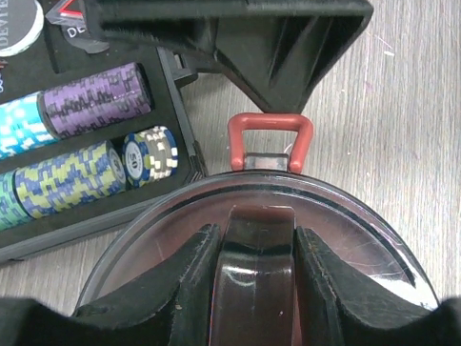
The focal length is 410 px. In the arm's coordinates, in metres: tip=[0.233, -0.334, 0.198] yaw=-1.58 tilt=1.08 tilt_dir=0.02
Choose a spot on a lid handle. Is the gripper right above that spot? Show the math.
Lid handle: pixel (248, 121)
Going straight down, the gripper lands at: (256, 235)
Gap right in the picture ~ -0.005 m
Gap up in the picture ~ 0.051 m
Picture right, in the arm's axes = (cos(yaw), sin(yaw)) = (cos(-1.58), sin(-1.58)) = (-0.009, -1.000)
Picture up, in the arm's axes = (-sin(yaw), cos(yaw)) = (1.000, -0.009)
Move = gap right * picture right + gap up * picture up = -0.005 * (-0.009, -1.000) + 0.051 * (1.000, -0.009) = (0.051, 0.005) m
Goal = tip + move = (0.233, -0.334) + (0.051, 0.005) = (0.284, -0.329) m
Length of the move = sqrt(0.051**2 + 0.005**2) = 0.051 m
Lined up (within 0.02 m)? 0.051 >= 0.02, so no
